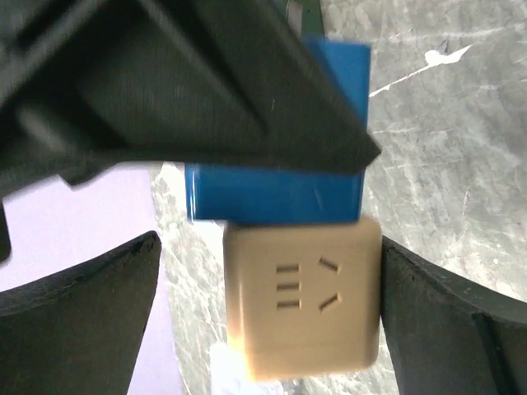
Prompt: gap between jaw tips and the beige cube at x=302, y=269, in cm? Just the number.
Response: 3.3

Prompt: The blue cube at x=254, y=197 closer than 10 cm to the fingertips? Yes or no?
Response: yes

